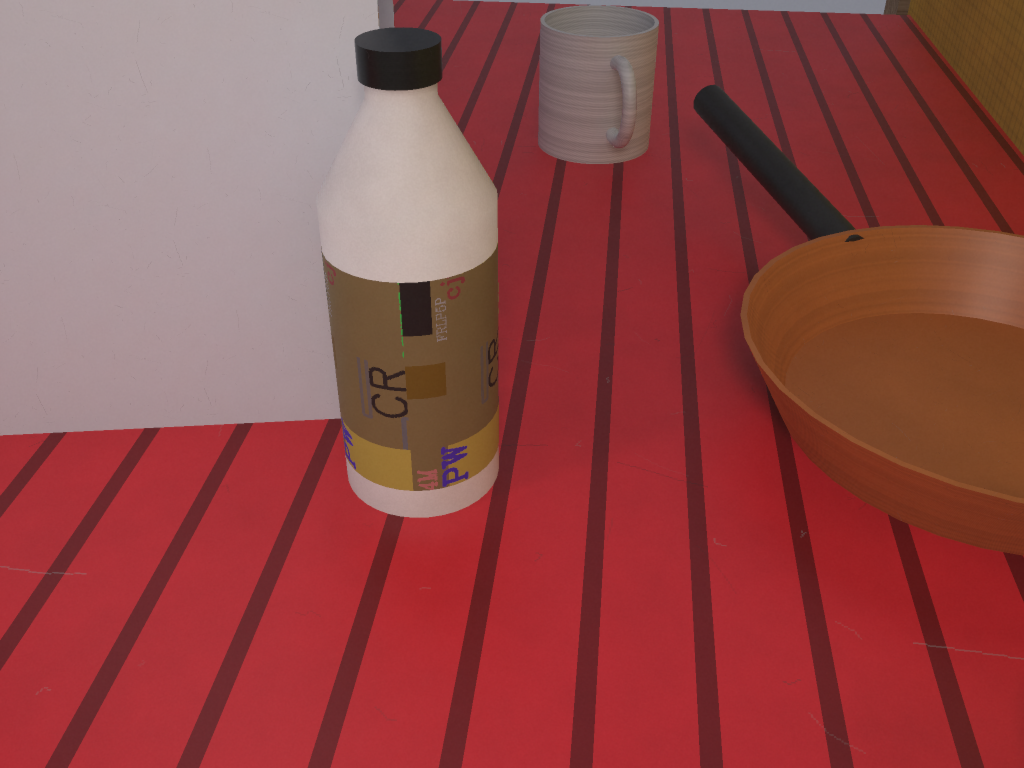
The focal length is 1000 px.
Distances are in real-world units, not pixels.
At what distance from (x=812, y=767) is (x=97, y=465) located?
325mm

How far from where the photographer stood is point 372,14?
1.244 feet

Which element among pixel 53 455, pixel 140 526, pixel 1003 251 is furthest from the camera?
pixel 1003 251

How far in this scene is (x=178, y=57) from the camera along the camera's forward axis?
382 mm

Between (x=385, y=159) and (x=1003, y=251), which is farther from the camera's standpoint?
(x=1003, y=251)

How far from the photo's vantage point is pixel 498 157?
2.478 ft

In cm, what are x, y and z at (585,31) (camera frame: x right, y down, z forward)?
(5.7, -27.1, 77.1)

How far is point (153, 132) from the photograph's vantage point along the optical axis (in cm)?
39.7

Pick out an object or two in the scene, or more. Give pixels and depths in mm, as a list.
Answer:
- mug (596,83): 711 mm

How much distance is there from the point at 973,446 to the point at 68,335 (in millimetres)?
413

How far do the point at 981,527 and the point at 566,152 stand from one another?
0.443 metres

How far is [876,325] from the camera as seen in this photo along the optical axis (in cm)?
54.9

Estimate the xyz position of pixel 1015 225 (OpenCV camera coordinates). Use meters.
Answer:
(0.333, -0.105, 0.662)

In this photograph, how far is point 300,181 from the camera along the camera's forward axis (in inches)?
16.31

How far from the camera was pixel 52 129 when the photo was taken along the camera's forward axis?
1.289 feet

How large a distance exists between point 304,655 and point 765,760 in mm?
165

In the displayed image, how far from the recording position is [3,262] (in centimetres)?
42.3

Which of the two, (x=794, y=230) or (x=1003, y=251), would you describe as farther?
(x=794, y=230)
